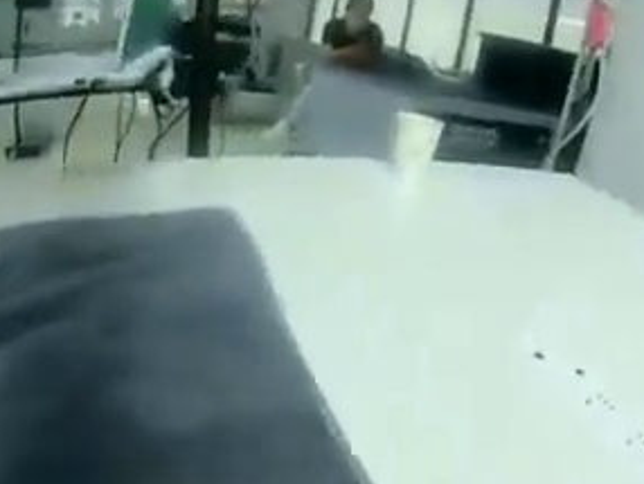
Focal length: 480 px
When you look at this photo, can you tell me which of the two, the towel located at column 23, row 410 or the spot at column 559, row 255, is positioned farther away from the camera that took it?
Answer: The spot at column 559, row 255.
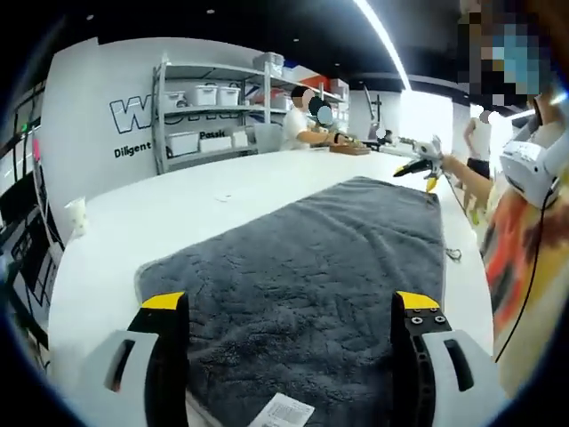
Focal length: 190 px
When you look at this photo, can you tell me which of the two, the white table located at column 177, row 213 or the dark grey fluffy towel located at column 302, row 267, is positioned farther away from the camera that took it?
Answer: The white table.
